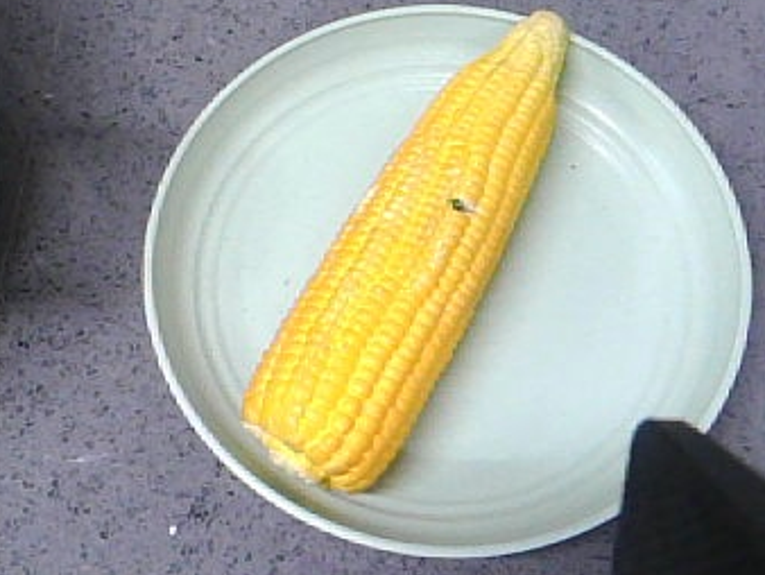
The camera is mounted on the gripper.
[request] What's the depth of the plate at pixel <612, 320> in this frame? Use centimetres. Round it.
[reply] 37 centimetres
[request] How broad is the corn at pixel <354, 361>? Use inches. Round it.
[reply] 2 inches
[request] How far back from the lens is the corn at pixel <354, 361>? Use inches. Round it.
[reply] 13 inches
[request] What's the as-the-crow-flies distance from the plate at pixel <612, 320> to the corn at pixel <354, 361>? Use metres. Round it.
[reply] 0.10 metres
